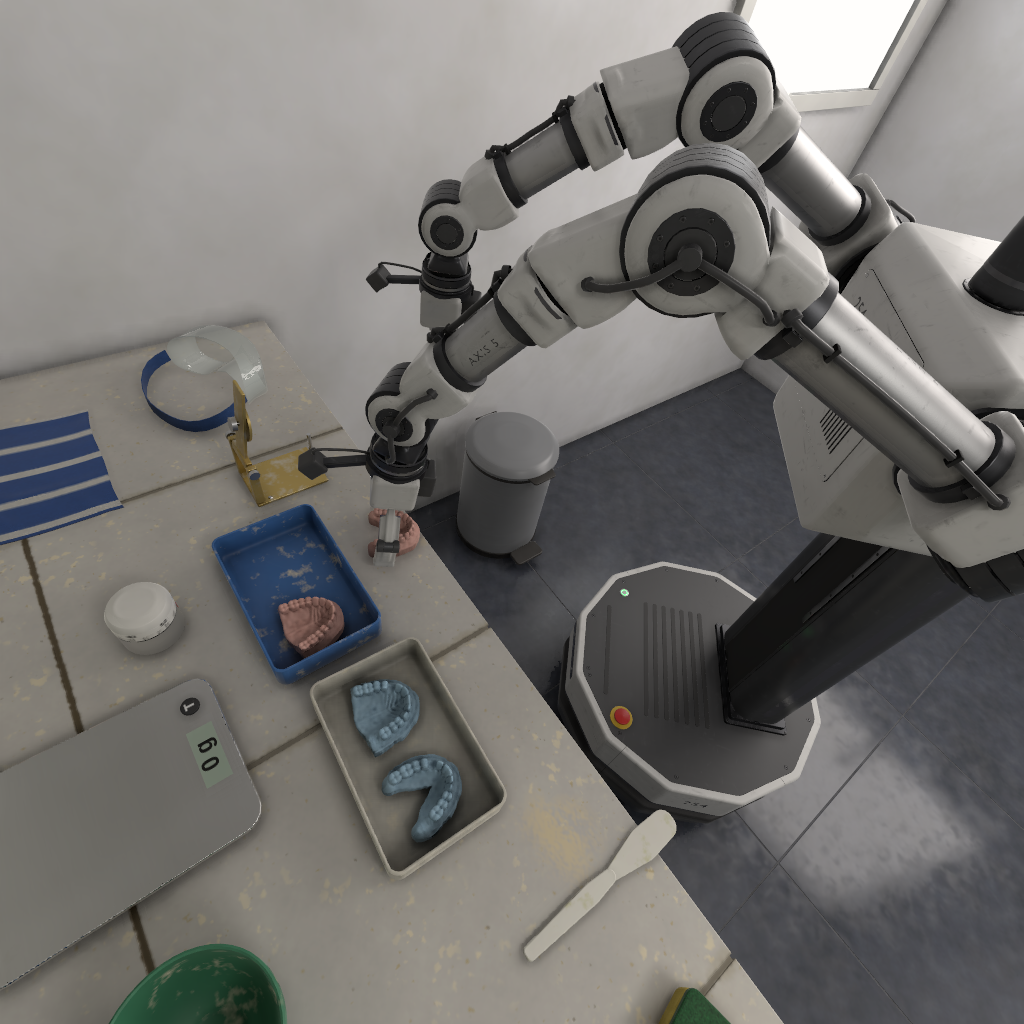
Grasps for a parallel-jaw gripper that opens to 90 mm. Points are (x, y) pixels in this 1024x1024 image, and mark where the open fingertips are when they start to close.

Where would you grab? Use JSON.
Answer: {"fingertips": [[105, 642], [184, 596]]}

